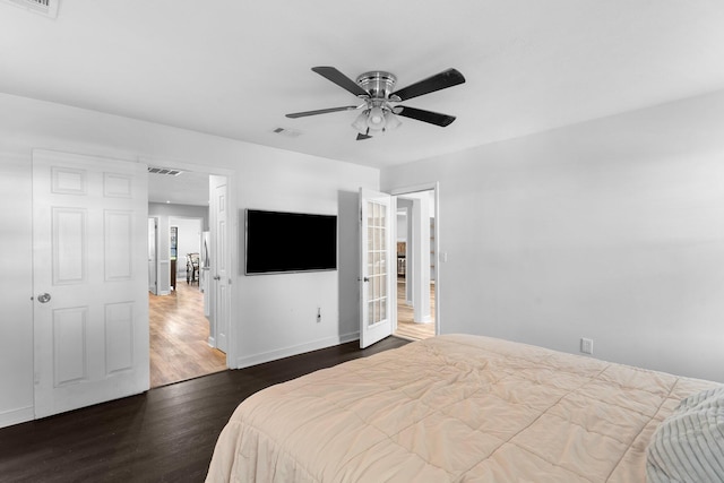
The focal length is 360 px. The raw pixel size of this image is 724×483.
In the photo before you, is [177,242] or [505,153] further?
[177,242]

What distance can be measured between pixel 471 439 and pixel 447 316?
320 centimetres

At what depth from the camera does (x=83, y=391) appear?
2.94m

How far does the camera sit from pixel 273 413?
1451 mm

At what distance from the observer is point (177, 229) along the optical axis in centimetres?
1184

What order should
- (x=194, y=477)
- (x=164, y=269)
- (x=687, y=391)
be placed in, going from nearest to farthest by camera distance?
(x=687, y=391) < (x=194, y=477) < (x=164, y=269)

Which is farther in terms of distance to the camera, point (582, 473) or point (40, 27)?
point (40, 27)

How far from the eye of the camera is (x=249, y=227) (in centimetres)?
390

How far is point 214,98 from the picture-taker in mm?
2775

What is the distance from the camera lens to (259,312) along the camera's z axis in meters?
4.02

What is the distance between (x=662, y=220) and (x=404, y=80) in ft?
7.73

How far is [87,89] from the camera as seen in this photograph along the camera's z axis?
2.61 m

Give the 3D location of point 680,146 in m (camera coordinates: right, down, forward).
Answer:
(2.48, -0.74, 2.79)

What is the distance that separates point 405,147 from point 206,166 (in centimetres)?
216

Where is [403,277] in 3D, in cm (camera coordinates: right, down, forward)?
(134, 117, 1162)

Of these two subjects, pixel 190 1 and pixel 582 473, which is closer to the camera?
pixel 582 473

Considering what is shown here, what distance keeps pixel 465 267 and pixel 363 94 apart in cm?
263

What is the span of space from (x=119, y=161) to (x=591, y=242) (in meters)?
4.26

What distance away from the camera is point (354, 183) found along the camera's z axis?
4977 mm

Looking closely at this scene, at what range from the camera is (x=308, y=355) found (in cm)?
429

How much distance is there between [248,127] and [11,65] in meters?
1.62

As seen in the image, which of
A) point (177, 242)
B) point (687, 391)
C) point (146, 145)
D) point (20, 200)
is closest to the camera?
point (687, 391)

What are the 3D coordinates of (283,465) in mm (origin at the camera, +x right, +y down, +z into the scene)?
(-279, 795, 1271)
